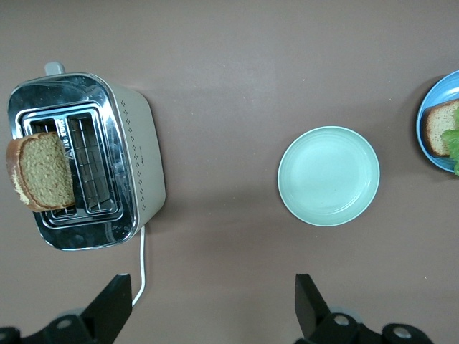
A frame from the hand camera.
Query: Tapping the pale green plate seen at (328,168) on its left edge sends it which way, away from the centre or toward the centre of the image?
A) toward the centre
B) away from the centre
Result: B
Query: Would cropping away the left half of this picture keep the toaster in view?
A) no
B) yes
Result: A
